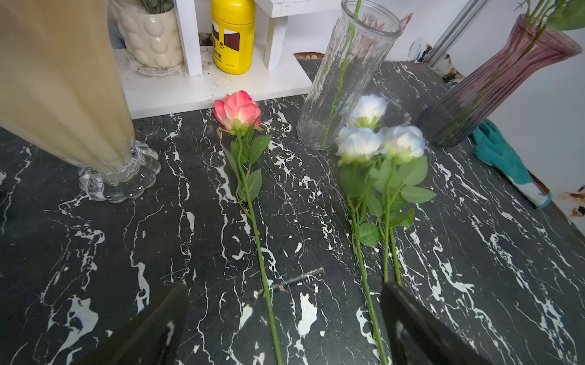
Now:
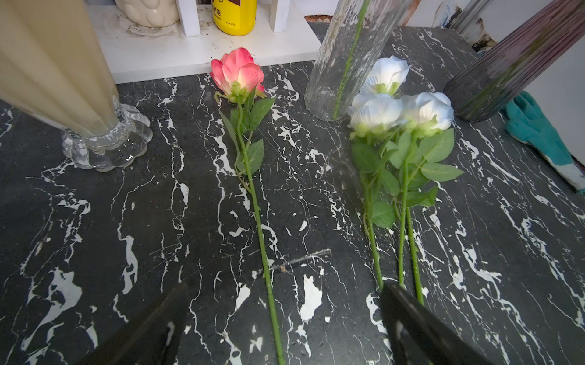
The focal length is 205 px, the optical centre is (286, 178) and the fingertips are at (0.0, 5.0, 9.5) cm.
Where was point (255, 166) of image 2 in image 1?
[254, 193]
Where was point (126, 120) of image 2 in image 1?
[138, 155]
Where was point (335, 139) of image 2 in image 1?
[325, 166]
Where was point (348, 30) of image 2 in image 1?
[335, 73]
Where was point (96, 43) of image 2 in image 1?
[121, 91]
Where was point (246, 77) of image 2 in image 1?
[246, 115]
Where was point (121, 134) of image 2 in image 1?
[132, 167]
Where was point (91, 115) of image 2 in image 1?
[110, 153]
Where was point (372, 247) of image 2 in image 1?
[360, 265]
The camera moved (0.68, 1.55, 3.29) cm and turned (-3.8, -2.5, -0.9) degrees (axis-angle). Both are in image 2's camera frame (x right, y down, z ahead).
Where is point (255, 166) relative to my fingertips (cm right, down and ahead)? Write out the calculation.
In image 1: (254, 193)
Lens distortion: small, but non-square pixels can throw off triangulation
Estimated depth ≈ 26.9 cm
Right of the camera ≈ -4.0 cm
Down from the camera ≈ -1.4 cm
From the fingertips = (right, down, depth) − fingertips = (-4.0, -1.4, 26.9) − (0.0, 5.0, 9.5) = (-4.0, -6.4, 17.4) cm
If I closed now, would that point be between the fingertips? no
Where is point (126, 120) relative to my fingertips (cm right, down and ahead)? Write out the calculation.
In image 1: (138, 155)
Lens distortion: small
With the camera's turn undone = (138, 155) rotated by (3.8, 2.5, 0.9) degrees = (150, 140)
Parallax in x = 150 − 126 = 24 px
Pixels from centre = 150 − 286 = -136 px
Depth = (focal length × move right − pixels from centre × move ahead) ÷ parallax = (205 × 0.68 − (-136) × 3.29) ÷ 24 = (139.4 − (-447.44)) ÷ 24 = 586.84 ÷ 24 = 24.5 cm
Right of the camera ≈ -19.2 cm
Down from the camera ≈ -6.5 cm
From the fingertips = (right, down, depth) − fingertips = (-19.2, -6.5, 24.5) − (0.0, 5.0, 9.5) = (-19.2, -11.5, 15.0) cm
If I closed now, would that point be between the fingertips? no
